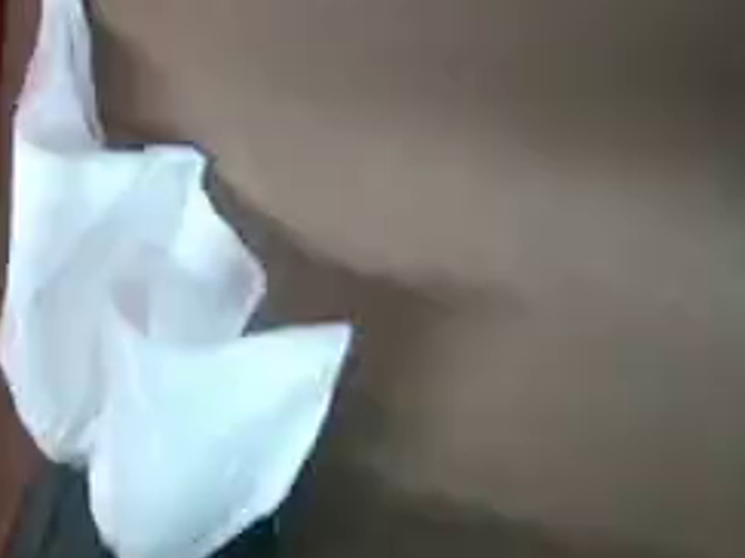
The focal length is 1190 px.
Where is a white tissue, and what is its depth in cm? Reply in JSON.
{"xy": [139, 378], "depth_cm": 13.7}
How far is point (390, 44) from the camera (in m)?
0.147
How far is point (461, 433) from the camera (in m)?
0.152
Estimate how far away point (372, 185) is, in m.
0.152
